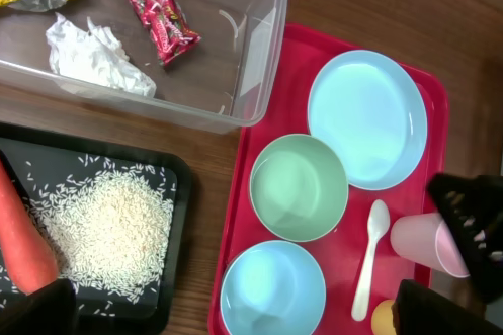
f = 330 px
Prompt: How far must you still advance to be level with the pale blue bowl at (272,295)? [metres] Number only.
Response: 0.22

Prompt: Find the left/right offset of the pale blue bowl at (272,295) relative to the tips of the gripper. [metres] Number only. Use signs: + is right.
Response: +0.04

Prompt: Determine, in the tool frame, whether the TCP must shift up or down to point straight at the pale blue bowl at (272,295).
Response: down

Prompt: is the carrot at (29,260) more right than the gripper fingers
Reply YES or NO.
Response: NO.

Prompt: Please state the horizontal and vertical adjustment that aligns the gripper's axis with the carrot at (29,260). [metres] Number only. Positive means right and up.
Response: -0.19, -0.12

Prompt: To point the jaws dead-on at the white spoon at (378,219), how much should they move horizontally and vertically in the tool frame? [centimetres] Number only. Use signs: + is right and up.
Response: +19, -17

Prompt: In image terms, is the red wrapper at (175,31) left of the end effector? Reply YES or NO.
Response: YES.

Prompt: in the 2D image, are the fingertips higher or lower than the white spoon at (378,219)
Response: Lower.

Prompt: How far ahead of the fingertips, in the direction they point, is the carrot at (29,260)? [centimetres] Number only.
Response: 16

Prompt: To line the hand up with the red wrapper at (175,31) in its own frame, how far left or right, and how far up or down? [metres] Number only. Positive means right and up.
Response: -0.07, +0.06

